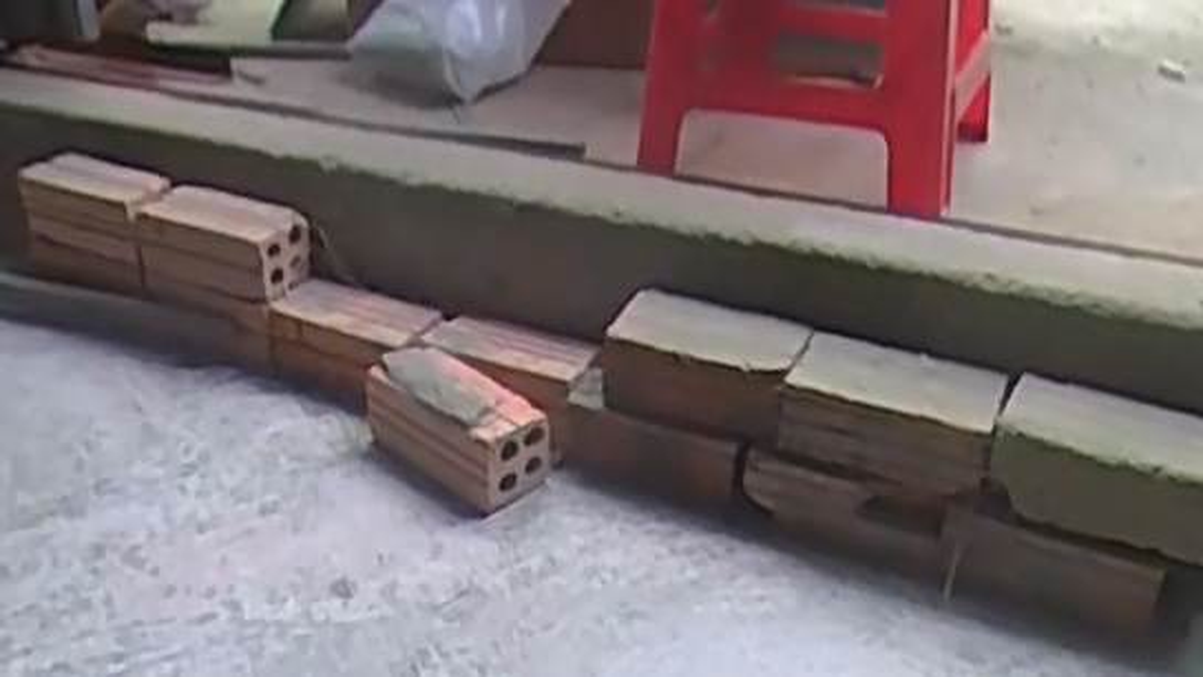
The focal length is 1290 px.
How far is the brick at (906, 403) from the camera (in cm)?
109.2
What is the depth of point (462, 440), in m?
1.15
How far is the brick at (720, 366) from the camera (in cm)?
114.2
